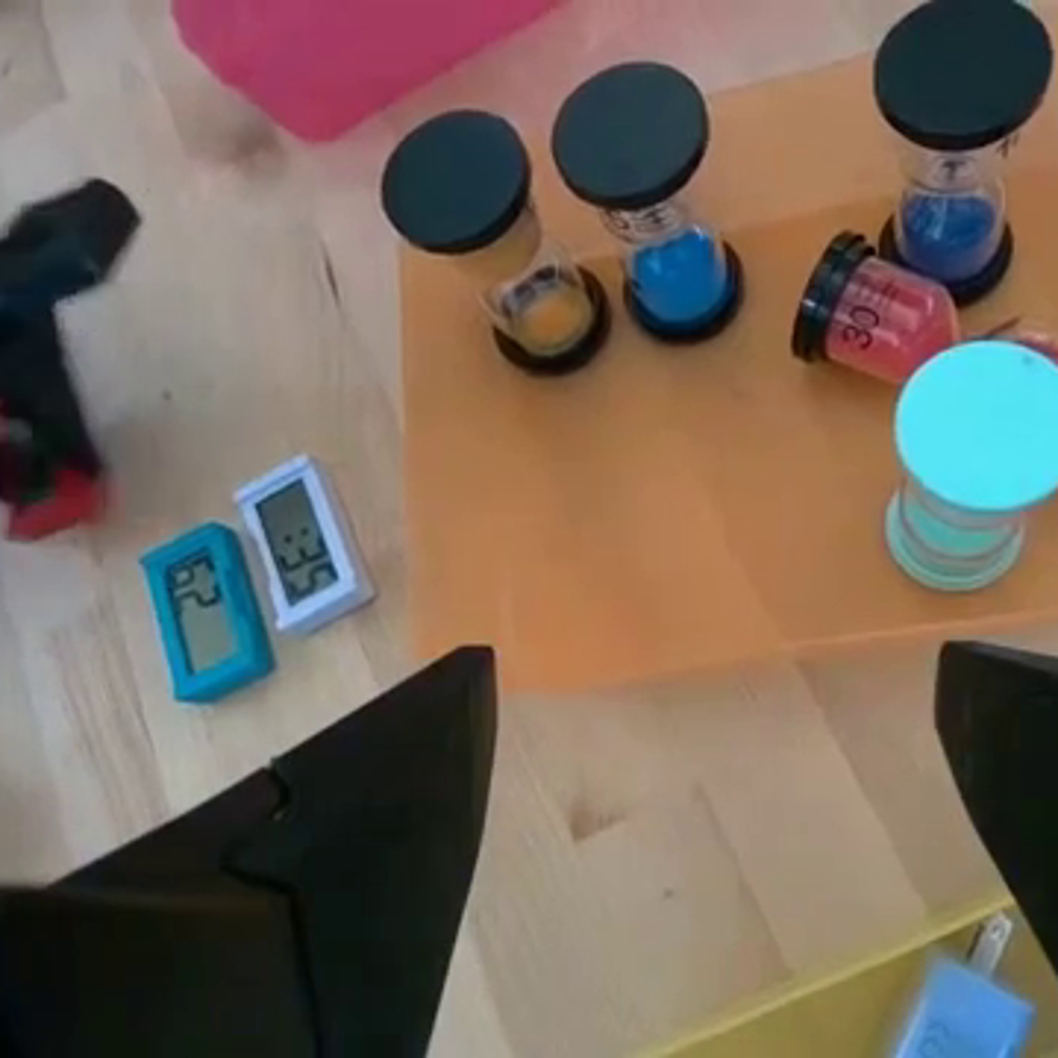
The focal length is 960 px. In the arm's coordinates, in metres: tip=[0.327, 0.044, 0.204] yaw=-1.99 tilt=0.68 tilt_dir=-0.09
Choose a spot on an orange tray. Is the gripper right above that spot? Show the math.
Orange tray: at (648, 495)
Where the gripper would land: (836, 761)
Error right in the picture ≈ -0.063 m
Error up in the picture ≈ 0.095 m
Picture right, in the arm's axes = (cos(yaw), sin(yaw)) = (cos(-1.99), sin(-1.99)) = (-0.407, -0.913)
Picture up, in the arm's axes = (-sin(yaw), cos(yaw)) = (0.913, -0.407)
Move = error right × picture right + error up × picture up = -0.063 × (-0.407, -0.913) + 0.095 × (0.913, -0.407) = (0.112, 0.019) m
Goal = tip + move = (0.327, 0.044) + (0.112, 0.019) = (0.439, 0.063) m
Length of the move = √(0.112² + 0.019²) = 0.114 m
Lined up (within 0.02 m)? 0.114 ≥ 0.02, so no
